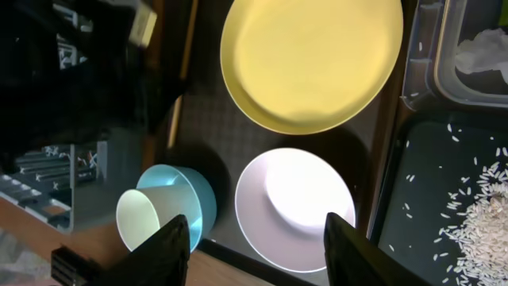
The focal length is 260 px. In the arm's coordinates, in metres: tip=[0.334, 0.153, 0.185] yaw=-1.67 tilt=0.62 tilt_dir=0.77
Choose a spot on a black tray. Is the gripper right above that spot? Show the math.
Black tray: pixel (432, 151)
Going straight down, the gripper lands at: (333, 175)
Offset right in the image ≈ 0.077 m
Offset up in the image ≈ 0.022 m
Image right, in the arm's axes = (cos(yaw), sin(yaw)) = (cos(-1.67), sin(-1.67)) = (-0.099, -0.995)
Image up, in the arm's axes = (-sin(yaw), cos(yaw)) = (0.995, -0.099)
Move = offset right × image right + offset up × image up = 0.077 × (-0.099, -0.995) + 0.022 × (0.995, -0.099) = (0.014, -0.079) m
Goal = tip + move = (0.334, 0.153) + (0.014, -0.079) = (0.348, 0.074) m
Length of the move = √(0.014² + (-0.079)²) = 0.080 m
Lined up (within 0.02 m)? 0.080 ≥ 0.02, so no
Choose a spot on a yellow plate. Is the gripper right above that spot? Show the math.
Yellow plate: pixel (309, 50)
Going straight down, the gripper lands at: (333, 175)
Offset right in the image ≈ -0.033 m
Offset up in the image ≈ 0.122 m
Image right, in the arm's axes = (cos(yaw), sin(yaw)) = (cos(-1.67), sin(-1.67)) = (-0.099, -0.995)
Image up, in the arm's axes = (-sin(yaw), cos(yaw)) = (0.995, -0.099)
Move = offset right × image right + offset up × image up = -0.033 × (-0.099, -0.995) + 0.122 × (0.995, -0.099) = (0.125, 0.021) m
Goal = tip + move = (0.334, 0.153) + (0.125, 0.021) = (0.459, 0.174) m
Length of the move = √(0.125² + 0.021²) = 0.127 m
Lined up (within 0.02 m)? 0.127 ≥ 0.02, so no
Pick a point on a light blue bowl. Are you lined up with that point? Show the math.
Light blue bowl: pixel (163, 175)
Going straight down, the gripper lands at: (333, 175)
Offset right in the image ≈ -0.218 m
Offset up in the image ≈ -0.021 m
Image right, in the arm's axes = (cos(yaw), sin(yaw)) = (cos(-1.67), sin(-1.67)) = (-0.099, -0.995)
Image up, in the arm's axes = (-sin(yaw), cos(yaw)) = (0.995, -0.099)
Move = offset right × image right + offset up × image up = -0.218 × (-0.099, -0.995) + (-0.021) × (0.995, -0.099) = (0.001, 0.219) m
Goal = tip + move = (0.334, 0.153) + (0.001, 0.219) = (0.335, 0.372) m
Length of the move = √(0.001² + 0.219²) = 0.219 m
Lined up (within 0.02 m)? 0.219 ≥ 0.02, so no
